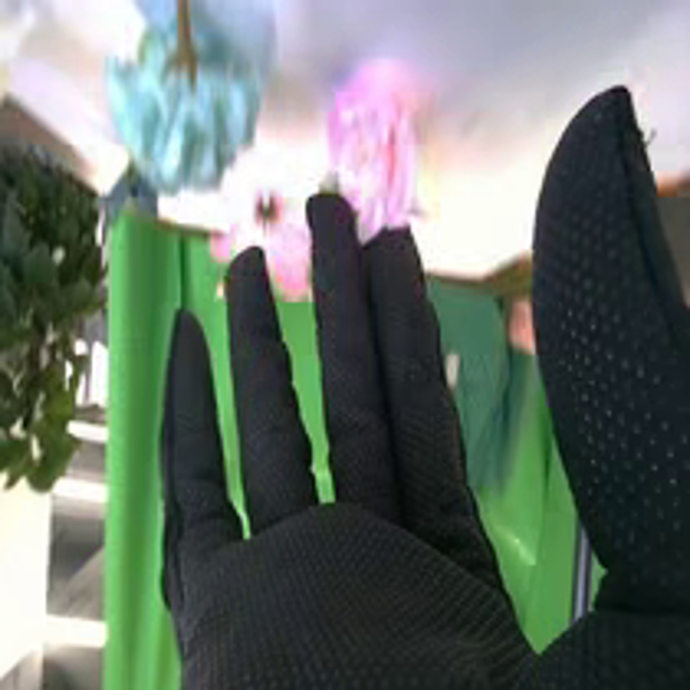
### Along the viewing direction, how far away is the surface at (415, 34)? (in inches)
4.1

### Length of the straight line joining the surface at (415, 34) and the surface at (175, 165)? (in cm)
7.0

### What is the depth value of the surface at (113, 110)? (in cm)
9.9

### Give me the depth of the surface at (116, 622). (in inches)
45.1

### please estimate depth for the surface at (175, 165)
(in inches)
4.0

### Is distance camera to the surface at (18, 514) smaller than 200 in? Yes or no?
yes

